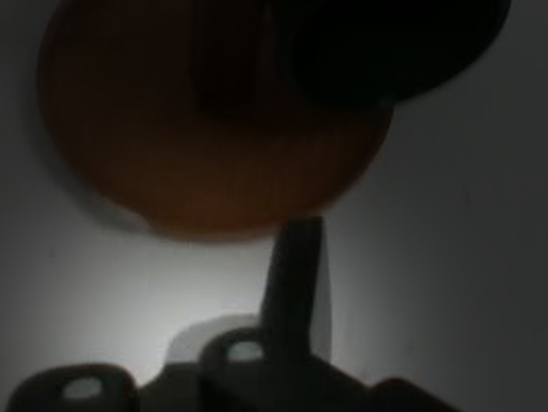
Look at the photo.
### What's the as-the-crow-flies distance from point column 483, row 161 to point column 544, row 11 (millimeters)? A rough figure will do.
approx. 84 millimetres

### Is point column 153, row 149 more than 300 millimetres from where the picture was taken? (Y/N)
Y

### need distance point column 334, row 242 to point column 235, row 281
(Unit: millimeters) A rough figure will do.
approx. 43 millimetres

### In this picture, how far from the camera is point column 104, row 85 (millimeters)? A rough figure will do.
approx. 506 millimetres

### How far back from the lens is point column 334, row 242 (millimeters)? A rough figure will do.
approx. 501 millimetres

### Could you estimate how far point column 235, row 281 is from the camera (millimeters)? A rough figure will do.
approx. 491 millimetres

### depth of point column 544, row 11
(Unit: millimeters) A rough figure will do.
approx. 554 millimetres

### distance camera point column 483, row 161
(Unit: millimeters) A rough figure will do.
approx. 522 millimetres

